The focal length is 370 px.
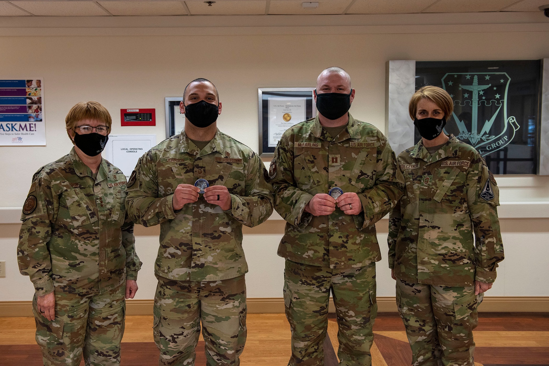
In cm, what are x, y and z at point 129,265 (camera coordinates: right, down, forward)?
(-87, 49, 219)

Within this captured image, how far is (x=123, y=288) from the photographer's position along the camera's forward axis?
6.95ft

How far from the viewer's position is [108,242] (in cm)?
202

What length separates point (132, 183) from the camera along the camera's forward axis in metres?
2.04

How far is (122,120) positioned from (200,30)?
44.0 inches

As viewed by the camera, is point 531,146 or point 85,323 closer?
point 85,323

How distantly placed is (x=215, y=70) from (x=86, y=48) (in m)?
1.20

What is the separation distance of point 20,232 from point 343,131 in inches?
71.2

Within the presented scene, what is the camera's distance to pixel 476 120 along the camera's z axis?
3439mm

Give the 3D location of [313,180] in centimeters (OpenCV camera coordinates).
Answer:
(22, -1, 208)

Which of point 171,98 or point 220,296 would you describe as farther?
point 171,98

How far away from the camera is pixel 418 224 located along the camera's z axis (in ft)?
6.97

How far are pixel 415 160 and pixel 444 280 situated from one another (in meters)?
0.70

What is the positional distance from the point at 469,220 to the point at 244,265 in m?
1.31

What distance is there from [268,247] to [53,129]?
2332mm

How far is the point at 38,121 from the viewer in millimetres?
3441

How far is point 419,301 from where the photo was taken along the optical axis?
83.1 inches

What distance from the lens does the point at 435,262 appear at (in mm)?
2066

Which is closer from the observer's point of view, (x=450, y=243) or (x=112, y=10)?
(x=450, y=243)

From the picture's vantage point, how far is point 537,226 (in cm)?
351

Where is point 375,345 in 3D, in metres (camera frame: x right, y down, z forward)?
(0.83, 1.33, 3.00)
